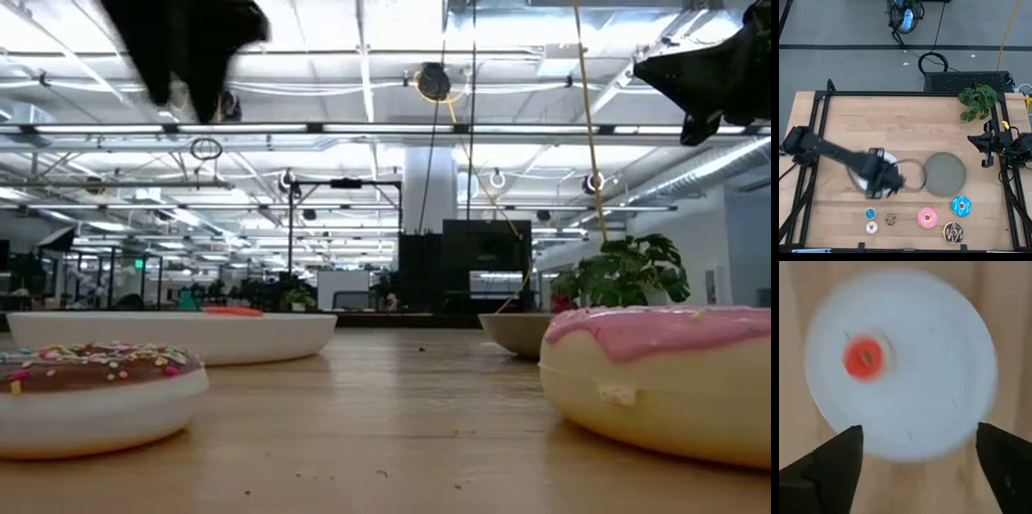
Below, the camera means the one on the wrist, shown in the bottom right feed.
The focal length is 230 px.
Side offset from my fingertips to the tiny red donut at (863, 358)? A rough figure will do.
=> 44 mm left
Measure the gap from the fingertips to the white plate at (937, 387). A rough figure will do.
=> 131 mm
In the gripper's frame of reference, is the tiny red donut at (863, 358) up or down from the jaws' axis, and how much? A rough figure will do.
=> 7 mm up
